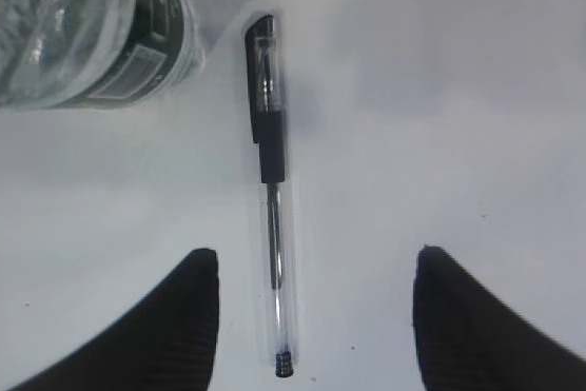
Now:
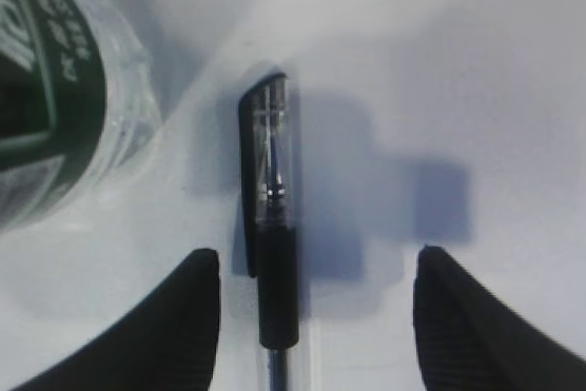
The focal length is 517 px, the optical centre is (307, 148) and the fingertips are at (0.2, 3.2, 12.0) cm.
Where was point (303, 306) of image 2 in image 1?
[287, 161]
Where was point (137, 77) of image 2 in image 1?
[193, 31]
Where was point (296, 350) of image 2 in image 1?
[284, 189]
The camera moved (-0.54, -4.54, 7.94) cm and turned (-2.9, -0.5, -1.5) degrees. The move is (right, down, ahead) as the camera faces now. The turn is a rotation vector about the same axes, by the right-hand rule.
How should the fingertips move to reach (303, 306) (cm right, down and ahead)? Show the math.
Match in image 1: (287, 161)
Lens distortion: small
Corrected for the turn = (287, 161) rotated by (2.9, 0.5, 1.5) degrees = (292, 134)
Shift in y = 134 - 306 = -172 px
Pixels from centre = 134 - 148 = -14 px
Depth = (focal length × move down - pixels from centre × move ahead) / shift = (517 × (-4.54) - (-14) × 7.94) / (-172) = (-2347.18 - (-111.16)) / (-172) = -2236.02 / (-172) = 13.0 cm
Right of the camera = (x - centre x) × depth / focal length = (303 - 307) × 13.0 / 517 = -0.1 cm
Down from the camera = (y - centre y) × depth / focal length = (306 - 148) × 13.0 / 517 = 4.0 cm
From the fingertips = (right, down, depth) - fingertips = (-0.1, 4.0, 13.0) - (0.2, 3.2, 12.0) = (-0.3, 0.8, 1.0) cm
Would the fingertips close on that exact spot? maybe
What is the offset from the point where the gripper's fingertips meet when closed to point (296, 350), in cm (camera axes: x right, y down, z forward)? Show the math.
Match in image 1: (284, 189)
Lens distortion: small
Corrected for the turn = (284, 189) rotated by (2.9, 0.5, 1.5) degrees = (288, 162)
Shift in y = 162 - 350 = -188 px
Pixels from centre = 162 - 148 = 14 px
Depth = (focal length × move down - pixels from centre × move ahead) / shift = (517 × (-4.54) - 14 × 7.94) / (-188) = (-2347.18 - 111.16) / (-188) = -2458.34 / (-188) = 13.1 cm
Right of the camera = (x - centre x) × depth / focal length = (296 - 307) × 13.1 / 517 = -0.3 cm
Down from the camera = (y - centre y) × depth / focal length = (350 - 148) × 13.1 / 517 = 5.1 cm
From the fingertips = (right, down, depth) - fingertips = (-0.3, 5.1, 13.1) - (0.2, 3.2, 12.0) = (-0.5, 1.9, 1.1) cm
Would the fingertips close on that exact spot? no
